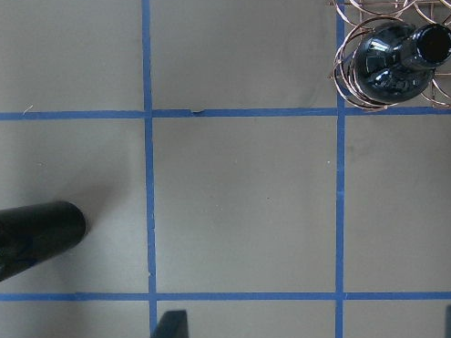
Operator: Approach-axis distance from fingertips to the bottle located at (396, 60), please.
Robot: 7.3 in
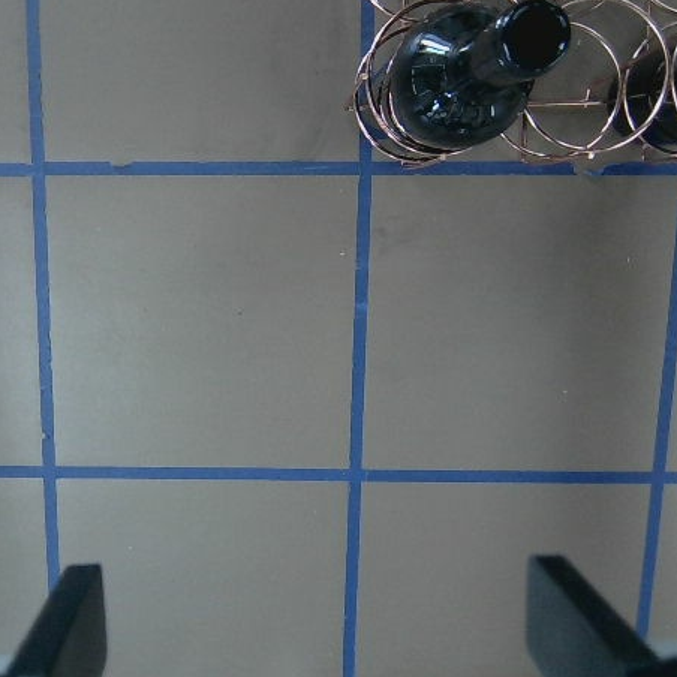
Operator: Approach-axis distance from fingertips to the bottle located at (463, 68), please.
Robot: 6.8 in
